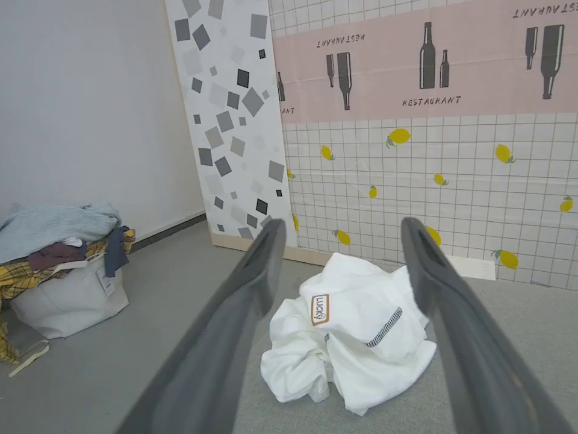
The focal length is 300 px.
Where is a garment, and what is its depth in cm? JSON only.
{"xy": [348, 336], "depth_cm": 32.6}
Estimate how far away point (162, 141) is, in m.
1.640
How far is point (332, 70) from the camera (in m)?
0.999
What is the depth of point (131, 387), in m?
0.796
